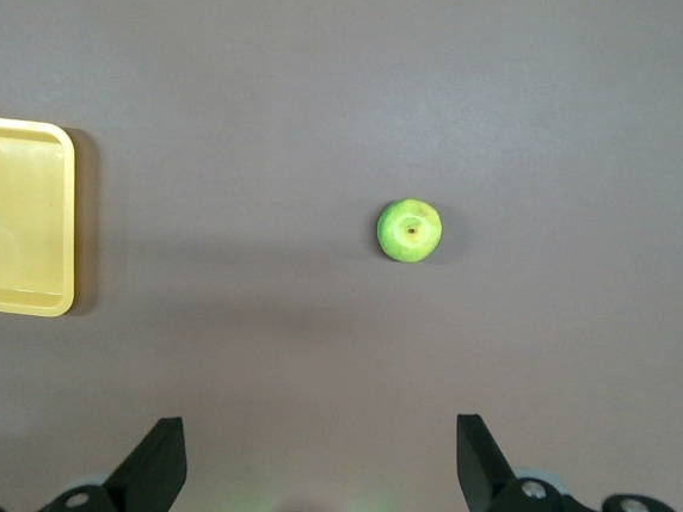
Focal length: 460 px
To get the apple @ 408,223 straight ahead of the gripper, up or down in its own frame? up
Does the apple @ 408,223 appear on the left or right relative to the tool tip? right
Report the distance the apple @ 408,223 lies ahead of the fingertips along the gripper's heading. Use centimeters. approximately 41.5 centimeters
